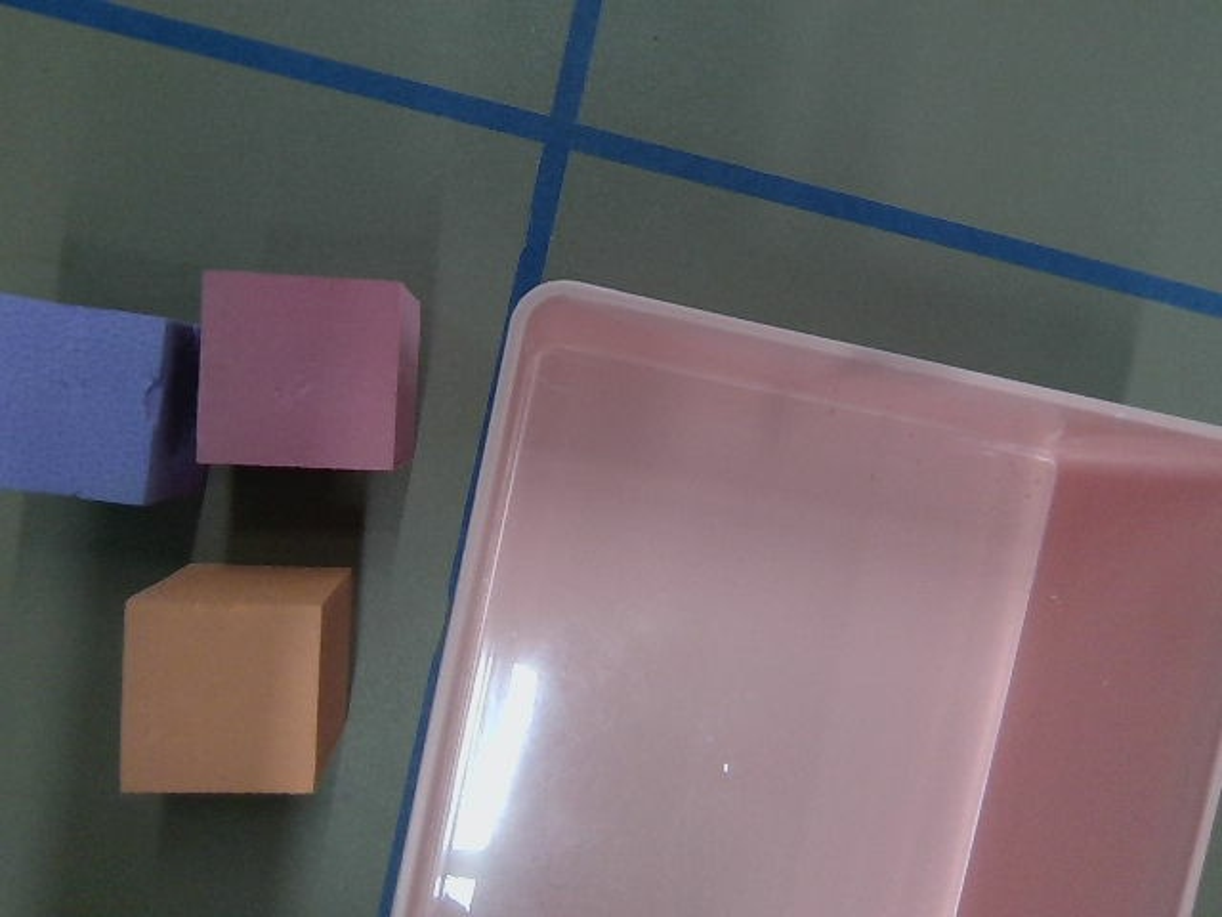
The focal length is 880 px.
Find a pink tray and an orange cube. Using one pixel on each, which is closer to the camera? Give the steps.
Pink tray: pixel (833, 629), depth ≈ 36.0 cm
Orange cube: pixel (235, 650), depth ≈ 28.0 cm
Depths: 28.0 < 36.0
Answer: orange cube
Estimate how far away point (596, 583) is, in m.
0.348
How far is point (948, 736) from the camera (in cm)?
36.9
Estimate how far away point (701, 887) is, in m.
0.361
